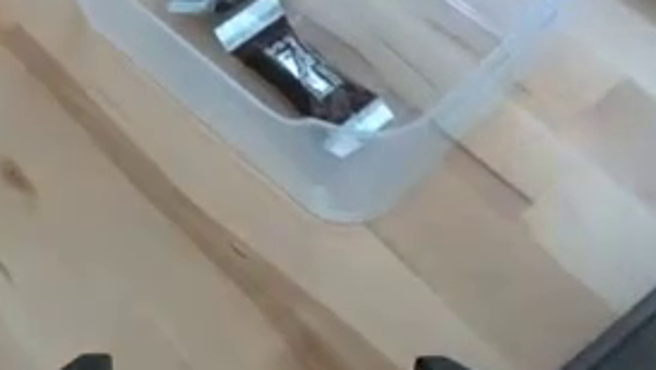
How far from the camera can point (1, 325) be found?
0.931ft

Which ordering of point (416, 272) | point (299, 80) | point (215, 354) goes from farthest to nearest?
point (299, 80), point (416, 272), point (215, 354)

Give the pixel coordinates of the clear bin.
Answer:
(501, 8)

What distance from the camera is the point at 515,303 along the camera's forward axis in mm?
304

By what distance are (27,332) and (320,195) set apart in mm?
125

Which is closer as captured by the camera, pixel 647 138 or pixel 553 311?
pixel 553 311

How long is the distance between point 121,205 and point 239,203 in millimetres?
48

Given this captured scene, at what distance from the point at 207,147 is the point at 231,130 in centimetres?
2.0

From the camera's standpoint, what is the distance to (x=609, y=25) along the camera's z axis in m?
0.370

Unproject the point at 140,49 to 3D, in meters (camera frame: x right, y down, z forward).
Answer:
(-0.078, -0.056, 0.322)

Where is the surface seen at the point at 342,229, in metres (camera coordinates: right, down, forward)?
(0.005, 0.018, 0.314)

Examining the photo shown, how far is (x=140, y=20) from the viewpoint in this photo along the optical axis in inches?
11.81

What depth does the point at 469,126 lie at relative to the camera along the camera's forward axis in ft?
1.116

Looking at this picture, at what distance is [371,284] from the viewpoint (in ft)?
0.995

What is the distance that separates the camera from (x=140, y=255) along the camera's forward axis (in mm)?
302

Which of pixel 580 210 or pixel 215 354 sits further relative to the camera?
pixel 580 210

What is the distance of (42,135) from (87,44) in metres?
0.050

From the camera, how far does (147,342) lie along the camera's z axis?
28.5 cm
